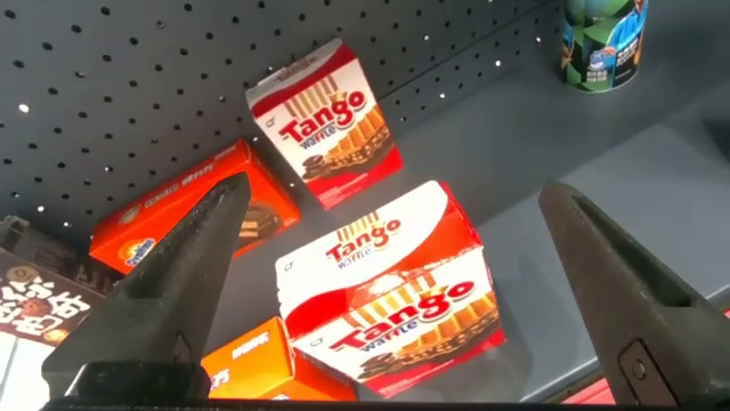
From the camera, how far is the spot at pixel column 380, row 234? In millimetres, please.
Estimated at 183 millimetres.
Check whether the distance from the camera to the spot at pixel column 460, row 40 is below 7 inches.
no
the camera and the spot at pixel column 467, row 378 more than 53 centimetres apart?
no
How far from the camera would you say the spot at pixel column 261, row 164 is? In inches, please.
Looks like 14.5 inches.
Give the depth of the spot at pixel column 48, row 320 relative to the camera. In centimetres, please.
Looks like 37.1 centimetres.
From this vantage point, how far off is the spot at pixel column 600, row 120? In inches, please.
Around 13.8 inches.
